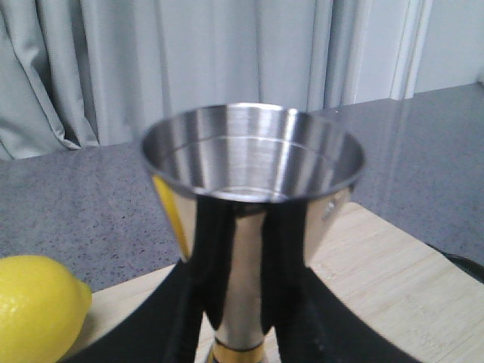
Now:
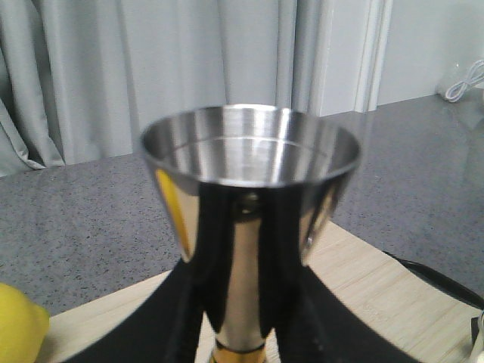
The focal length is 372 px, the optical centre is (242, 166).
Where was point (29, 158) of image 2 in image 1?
[65, 138]
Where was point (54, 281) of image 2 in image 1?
[91, 259]
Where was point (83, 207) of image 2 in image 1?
[118, 188]
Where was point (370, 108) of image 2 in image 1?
[406, 96]
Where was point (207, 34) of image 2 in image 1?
[242, 16]
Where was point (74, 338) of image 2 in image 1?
[113, 316]
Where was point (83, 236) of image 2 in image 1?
[119, 216]
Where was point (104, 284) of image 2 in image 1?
[141, 264]
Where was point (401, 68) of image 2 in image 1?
[441, 54]
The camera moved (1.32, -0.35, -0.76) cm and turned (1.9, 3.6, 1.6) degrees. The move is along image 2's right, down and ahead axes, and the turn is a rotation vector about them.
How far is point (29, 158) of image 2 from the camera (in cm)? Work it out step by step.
Same point in image 1: (65, 138)
Lens distortion: small
With the camera's turn undone = (65, 138) rotated by (-1.9, -3.6, -1.6) degrees = (35, 155)
Shift in x = 35 − 29 = 6 px, too small to triangulate
Depth by eye ≈ 53.1 cm
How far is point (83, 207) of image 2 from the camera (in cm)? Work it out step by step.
Same point in image 1: (118, 188)
Lens distortion: small
With the camera's turn undone = (118, 188) rotated by (-1.9, -3.6, -1.6) degrees = (92, 205)
Shift in x = 92 − 83 = 9 px, too small to triangulate
Depth by eye ≈ 44.5 cm
